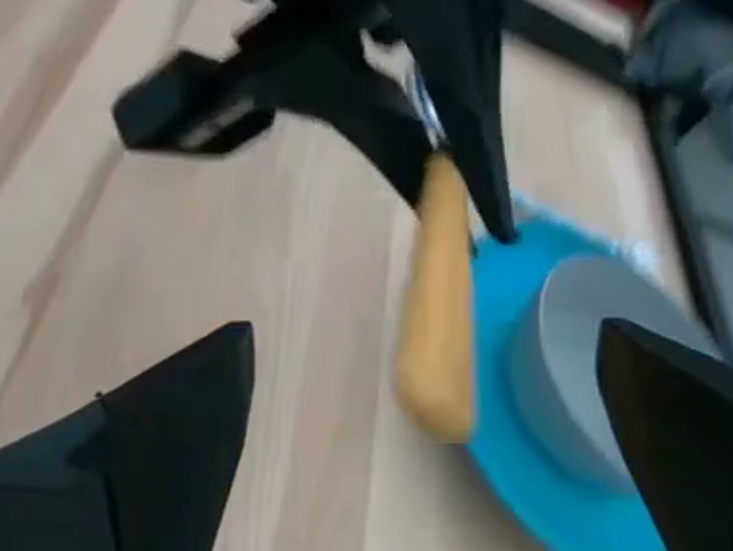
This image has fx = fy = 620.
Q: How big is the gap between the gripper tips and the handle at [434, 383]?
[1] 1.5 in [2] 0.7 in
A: 2
